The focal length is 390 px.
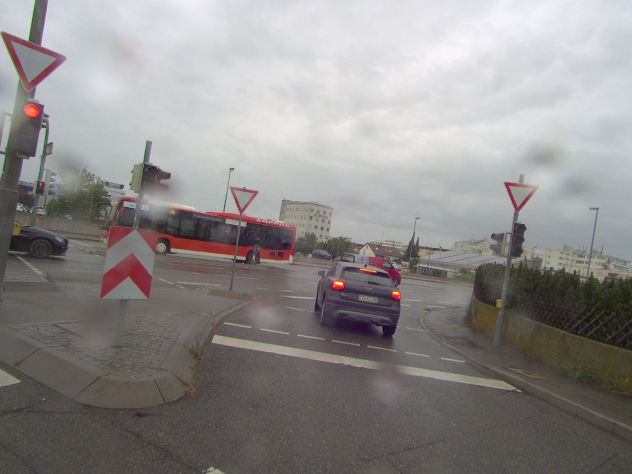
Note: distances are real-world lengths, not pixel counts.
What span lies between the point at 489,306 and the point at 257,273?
13232mm

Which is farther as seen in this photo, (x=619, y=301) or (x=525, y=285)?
(x=525, y=285)

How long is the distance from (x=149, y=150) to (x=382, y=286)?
574 cm

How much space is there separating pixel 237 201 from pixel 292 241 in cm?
1731

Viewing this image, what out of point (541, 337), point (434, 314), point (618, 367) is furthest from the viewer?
point (434, 314)

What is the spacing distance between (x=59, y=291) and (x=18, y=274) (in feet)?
4.49

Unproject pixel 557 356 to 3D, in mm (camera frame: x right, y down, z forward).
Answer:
(4958, 2370, 7666)

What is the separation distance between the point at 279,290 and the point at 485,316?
290 inches

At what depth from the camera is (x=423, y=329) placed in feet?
36.6

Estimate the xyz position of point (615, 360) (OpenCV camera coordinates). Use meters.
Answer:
(5.29, 2.10, 6.54)

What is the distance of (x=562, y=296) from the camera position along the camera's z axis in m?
8.33

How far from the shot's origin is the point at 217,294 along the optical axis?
11.0 meters

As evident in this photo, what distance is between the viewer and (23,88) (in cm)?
641

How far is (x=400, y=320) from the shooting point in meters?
8.50

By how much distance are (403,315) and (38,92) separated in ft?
25.2

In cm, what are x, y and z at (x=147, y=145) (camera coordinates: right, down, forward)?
(-357, -185, 854)

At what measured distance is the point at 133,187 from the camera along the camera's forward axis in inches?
342

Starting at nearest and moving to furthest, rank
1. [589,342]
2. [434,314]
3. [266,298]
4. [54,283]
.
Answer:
[589,342], [54,283], [266,298], [434,314]

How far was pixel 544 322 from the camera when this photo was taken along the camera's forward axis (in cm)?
891

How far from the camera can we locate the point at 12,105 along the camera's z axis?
642cm

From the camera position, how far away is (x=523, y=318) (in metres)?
9.35

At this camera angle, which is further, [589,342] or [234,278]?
[234,278]

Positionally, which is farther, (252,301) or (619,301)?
(252,301)
